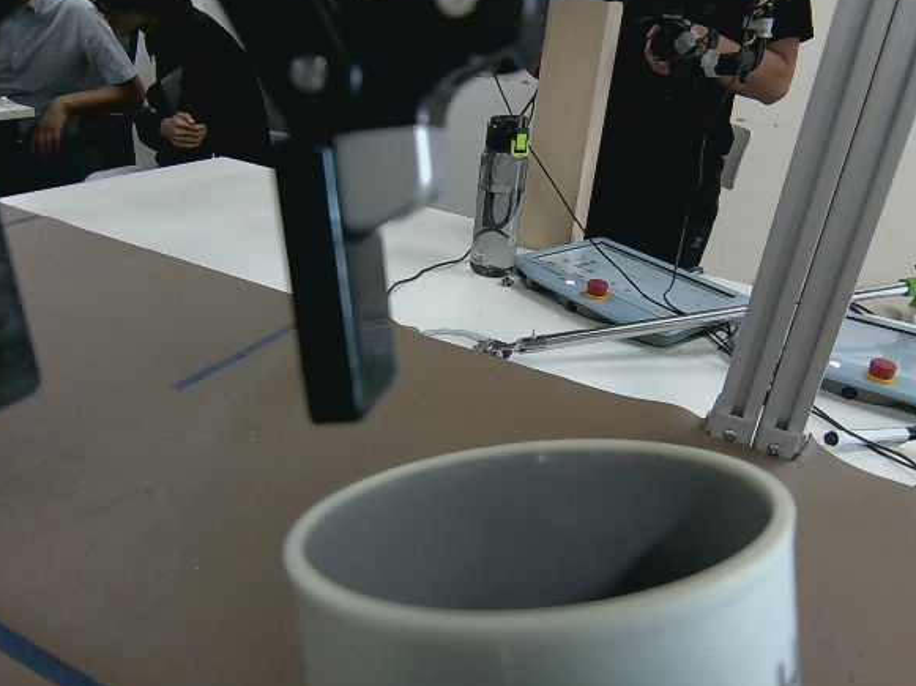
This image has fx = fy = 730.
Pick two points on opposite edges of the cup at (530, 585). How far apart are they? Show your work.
Actual size: about 8.1 cm
Opposite edges: (292, 585), (795, 585)
Apparent size = 795 - 292 = 503 px
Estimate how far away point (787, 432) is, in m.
0.525
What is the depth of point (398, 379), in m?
0.593
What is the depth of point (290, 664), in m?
0.341
